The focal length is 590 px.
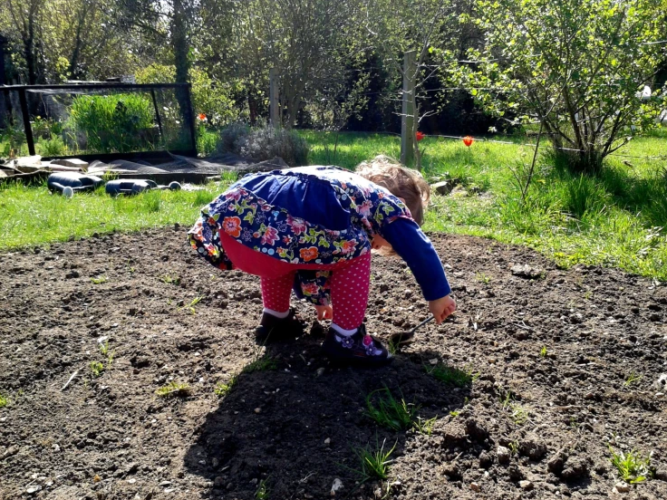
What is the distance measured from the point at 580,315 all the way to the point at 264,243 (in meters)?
1.74

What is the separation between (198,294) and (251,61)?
36.2 feet

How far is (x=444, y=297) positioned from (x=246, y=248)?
81 centimetres

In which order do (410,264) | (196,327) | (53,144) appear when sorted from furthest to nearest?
(53,144) → (196,327) → (410,264)

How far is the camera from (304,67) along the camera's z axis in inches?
468

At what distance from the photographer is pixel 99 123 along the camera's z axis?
926 centimetres

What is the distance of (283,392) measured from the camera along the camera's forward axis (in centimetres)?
233

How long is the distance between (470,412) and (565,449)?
0.35 m

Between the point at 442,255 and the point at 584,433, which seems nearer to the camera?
the point at 584,433

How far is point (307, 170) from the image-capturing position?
2.42 meters

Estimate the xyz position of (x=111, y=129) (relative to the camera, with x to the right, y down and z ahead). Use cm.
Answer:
(-348, -190, 930)

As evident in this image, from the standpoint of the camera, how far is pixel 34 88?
9113 mm

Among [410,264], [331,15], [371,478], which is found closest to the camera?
[371,478]

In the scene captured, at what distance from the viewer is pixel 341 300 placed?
2.42m

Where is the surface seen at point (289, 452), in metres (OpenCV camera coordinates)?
(-0.15, 0.69, 2.01)

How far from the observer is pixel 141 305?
325 cm

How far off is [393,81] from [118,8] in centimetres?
651

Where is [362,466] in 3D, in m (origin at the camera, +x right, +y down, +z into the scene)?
(0.09, 0.69, 1.89)

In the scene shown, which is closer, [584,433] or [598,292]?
[584,433]

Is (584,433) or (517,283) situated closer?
(584,433)

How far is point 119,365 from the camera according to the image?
261 cm

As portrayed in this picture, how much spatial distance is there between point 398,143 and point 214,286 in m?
8.90

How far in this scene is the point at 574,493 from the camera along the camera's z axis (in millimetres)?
1795
